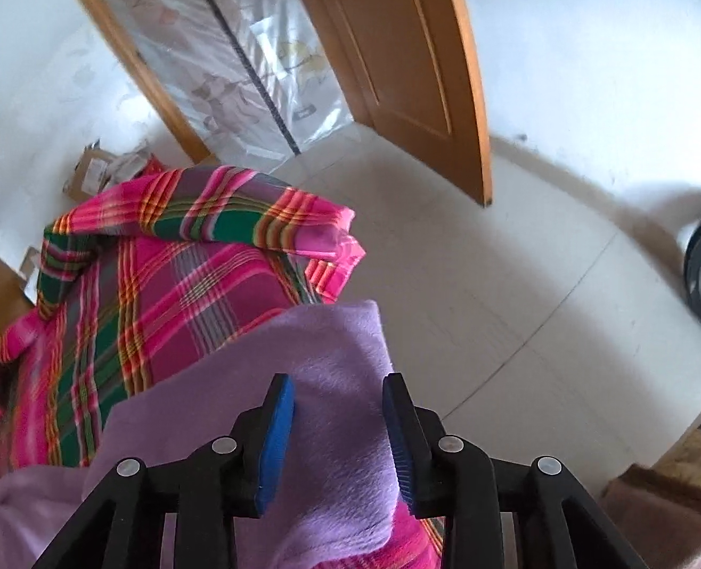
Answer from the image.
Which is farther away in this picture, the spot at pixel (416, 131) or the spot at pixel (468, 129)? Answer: the spot at pixel (416, 131)
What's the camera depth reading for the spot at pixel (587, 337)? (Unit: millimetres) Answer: 704 mm
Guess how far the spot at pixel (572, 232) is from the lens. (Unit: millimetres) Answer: 882 mm
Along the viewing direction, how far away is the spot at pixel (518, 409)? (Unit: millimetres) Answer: 680 mm
